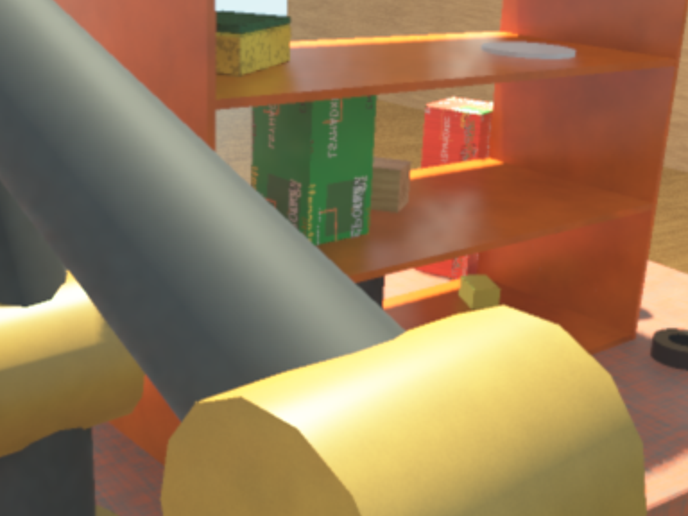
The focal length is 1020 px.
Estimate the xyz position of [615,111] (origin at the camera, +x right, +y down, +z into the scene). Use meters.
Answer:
(0.267, -0.143, 1.003)

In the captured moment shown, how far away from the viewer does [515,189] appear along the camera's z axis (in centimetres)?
101.5

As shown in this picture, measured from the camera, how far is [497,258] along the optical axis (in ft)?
3.794

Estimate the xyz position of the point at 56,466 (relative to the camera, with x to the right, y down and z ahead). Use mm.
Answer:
(-155, 113, 547)

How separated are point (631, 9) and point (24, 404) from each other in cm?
70.3

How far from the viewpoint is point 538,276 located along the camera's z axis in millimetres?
1114

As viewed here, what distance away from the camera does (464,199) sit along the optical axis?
3.172 ft

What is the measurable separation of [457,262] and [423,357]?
36.39 inches

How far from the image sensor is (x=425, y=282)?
117.1 centimetres

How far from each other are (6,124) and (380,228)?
0.504 metres

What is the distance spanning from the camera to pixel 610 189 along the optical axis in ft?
3.356

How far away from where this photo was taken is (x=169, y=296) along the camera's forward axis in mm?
303

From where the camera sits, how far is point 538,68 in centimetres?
83.3

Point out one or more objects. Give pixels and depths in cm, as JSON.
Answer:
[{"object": "block", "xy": [479, 292], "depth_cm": 107.0}, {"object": "coaster", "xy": [529, 51], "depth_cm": 91.2}, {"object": "box", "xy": [316, 163], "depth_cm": 78.8}]
